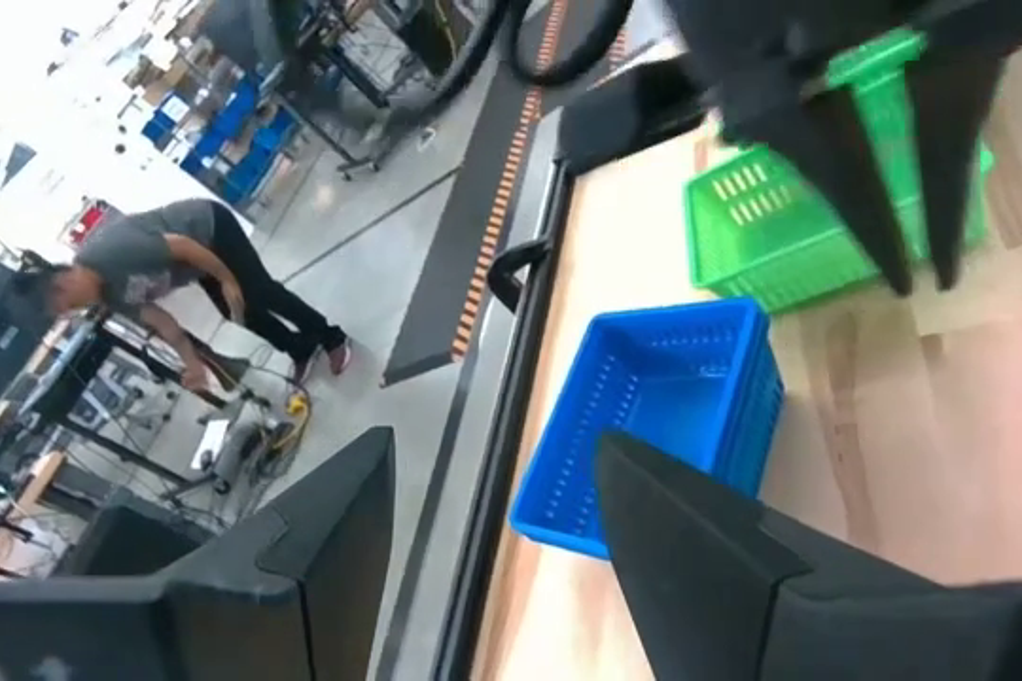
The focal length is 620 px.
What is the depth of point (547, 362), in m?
0.540
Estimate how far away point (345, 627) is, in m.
0.073
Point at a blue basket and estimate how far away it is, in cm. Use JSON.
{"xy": [663, 407], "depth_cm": 40.8}
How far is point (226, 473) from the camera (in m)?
3.057
